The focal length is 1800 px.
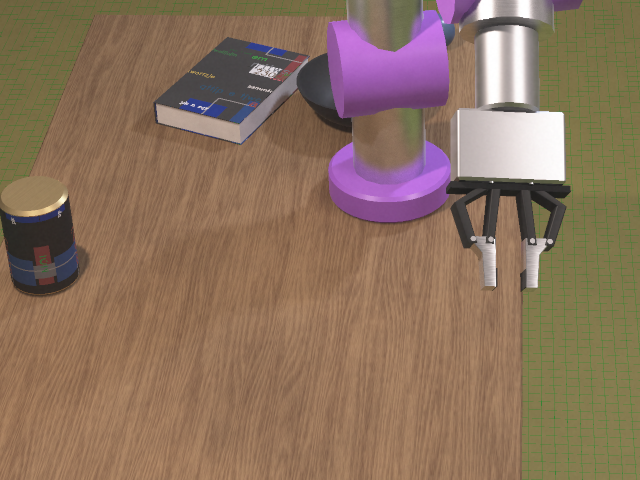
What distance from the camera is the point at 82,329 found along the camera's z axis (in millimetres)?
1876

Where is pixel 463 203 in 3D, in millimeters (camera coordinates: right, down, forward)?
(120, -31, 1503)

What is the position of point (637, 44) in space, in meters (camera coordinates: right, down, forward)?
(0.656, -0.404, 3.710)

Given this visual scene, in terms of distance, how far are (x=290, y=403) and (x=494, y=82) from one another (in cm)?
42.3

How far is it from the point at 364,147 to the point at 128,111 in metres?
0.376

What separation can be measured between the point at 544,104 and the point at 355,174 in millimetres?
1565

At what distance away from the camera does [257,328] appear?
186.5 centimetres

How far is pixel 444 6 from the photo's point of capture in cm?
157.3

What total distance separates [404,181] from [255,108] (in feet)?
0.817

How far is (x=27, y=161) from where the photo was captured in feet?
11.286

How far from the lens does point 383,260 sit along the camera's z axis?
76.92 inches

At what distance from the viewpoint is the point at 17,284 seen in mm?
1928

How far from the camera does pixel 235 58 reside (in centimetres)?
226.7

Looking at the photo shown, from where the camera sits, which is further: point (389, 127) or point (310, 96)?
point (310, 96)

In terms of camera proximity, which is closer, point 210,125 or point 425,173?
point 425,173

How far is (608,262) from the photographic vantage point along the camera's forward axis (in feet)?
10.164

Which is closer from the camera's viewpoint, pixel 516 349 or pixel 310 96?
pixel 516 349
